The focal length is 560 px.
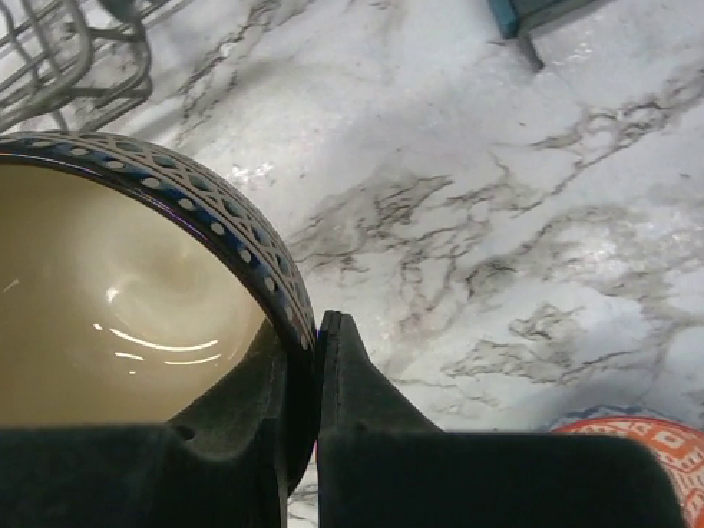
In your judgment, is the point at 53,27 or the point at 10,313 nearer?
the point at 10,313

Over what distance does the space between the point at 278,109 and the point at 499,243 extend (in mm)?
129

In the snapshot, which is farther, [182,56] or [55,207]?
[182,56]

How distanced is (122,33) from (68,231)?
0.584 ft

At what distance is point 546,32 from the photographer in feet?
0.809

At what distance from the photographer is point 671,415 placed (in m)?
0.277

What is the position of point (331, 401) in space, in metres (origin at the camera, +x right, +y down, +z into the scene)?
(-0.003, 0.022, 0.090)

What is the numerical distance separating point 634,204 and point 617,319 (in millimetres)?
56

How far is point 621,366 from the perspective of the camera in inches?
10.89

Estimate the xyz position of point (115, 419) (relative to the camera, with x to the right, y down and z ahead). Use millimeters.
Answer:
(-71, 46, 166)

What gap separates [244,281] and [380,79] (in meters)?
0.190

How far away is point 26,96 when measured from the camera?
31.1cm

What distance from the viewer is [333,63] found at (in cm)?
27.1

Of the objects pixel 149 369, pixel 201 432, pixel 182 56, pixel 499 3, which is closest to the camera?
pixel 201 432

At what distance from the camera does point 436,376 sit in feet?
0.985

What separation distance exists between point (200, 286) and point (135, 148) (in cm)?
6.3

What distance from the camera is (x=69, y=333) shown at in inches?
6.57

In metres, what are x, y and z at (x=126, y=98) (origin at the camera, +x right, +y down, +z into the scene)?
(-0.122, -0.090, 0.300)

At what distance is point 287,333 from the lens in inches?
4.35

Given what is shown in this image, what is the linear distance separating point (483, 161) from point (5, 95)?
10.65 inches

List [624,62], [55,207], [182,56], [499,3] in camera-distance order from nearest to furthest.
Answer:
[55,207]
[499,3]
[624,62]
[182,56]

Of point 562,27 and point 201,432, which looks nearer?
point 201,432

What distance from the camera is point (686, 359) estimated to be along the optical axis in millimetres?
269
